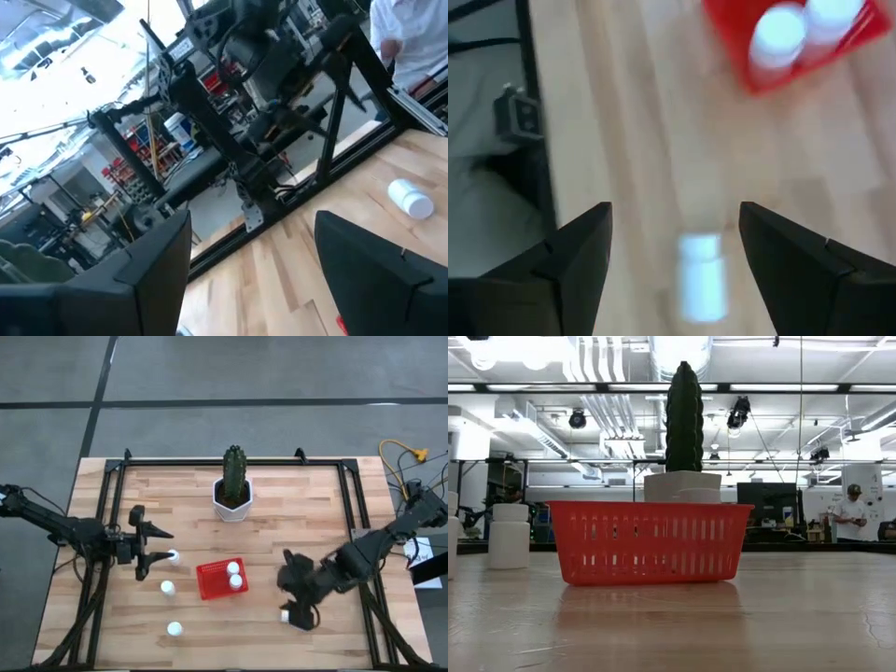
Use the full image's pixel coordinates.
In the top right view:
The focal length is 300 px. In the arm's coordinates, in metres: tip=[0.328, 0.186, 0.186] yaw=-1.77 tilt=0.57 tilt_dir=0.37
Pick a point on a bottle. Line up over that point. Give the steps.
Bottle: pixel (701, 275)
Going straight down, the gripper lands at: (732, 207)
Offset right in the picture ≈ -0.025 m
Offset up in the picture ≈ -0.059 m
Picture right, in the arm's axes = (cos(yaw), sin(yaw)) = (cos(-1.77), sin(-1.77)) = (-0.198, -0.980)
Picture up, in the arm's axes = (-sin(yaw), cos(yaw)) = (0.980, -0.198)
Move = offset right × picture right + offset up × picture up = -0.025 × (-0.198, -0.980) + (-0.059) × (0.980, -0.198) = (-0.053, 0.036) m
Target = tip + move = (0.328, 0.186) + (-0.053, 0.036) = (0.275, 0.222) m
Length of the move = √((-0.053)² + 0.036²) = 0.064 m
Lined up before the move (within 0.02 m)? 0.064 ≥ 0.02, so no
